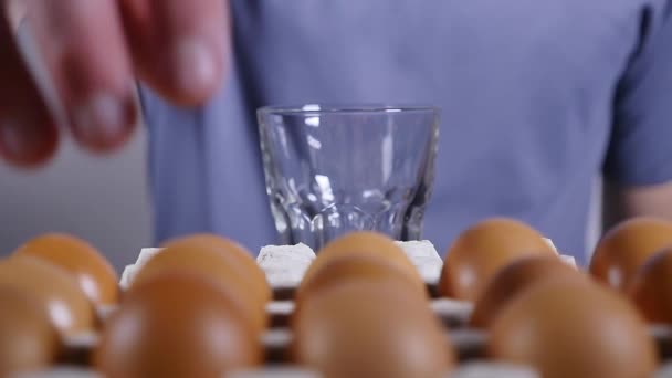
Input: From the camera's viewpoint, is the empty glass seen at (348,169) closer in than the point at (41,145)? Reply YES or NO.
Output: NO.
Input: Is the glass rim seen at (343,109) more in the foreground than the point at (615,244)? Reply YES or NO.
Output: NO.
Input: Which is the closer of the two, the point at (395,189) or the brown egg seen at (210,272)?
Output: brown egg seen at (210,272)
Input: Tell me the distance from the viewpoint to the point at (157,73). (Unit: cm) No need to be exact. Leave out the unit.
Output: 40
